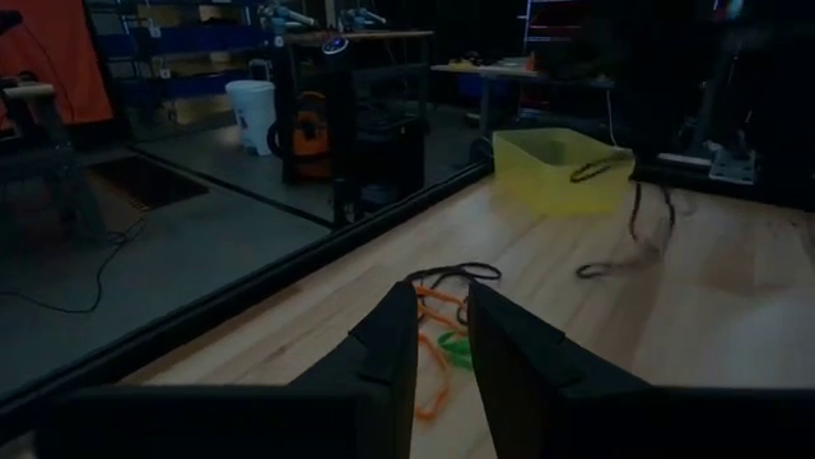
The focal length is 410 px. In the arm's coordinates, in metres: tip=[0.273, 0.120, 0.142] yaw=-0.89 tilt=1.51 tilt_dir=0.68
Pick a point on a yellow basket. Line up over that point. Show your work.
Yellow basket: at (548, 171)
Spot straight below the gripper: below the image
Error right in the image: about 0.155 m
Error up in the image: about 0.395 m
Image right, in the arm's axes = (cos(yaw), sin(yaw)) = (cos(-0.89), sin(-0.89)) = (0.629, -0.777)
Image up, in the arm's axes = (-sin(yaw), cos(yaw)) = (0.777, 0.629)
Move = error right * image right + error up * image up = 0.155 * (0.629, -0.777) + 0.395 * (0.777, 0.629) = (0.404, 0.128) m
Goal = tip + move = (0.273, 0.120) + (0.404, 0.128) = (0.677, 0.248) m
Length of the move = sqrt(0.404^2 + 0.128^2) = 0.424 m
Already lined up (within 0.02 m)? 0.424 >= 0.02, so no
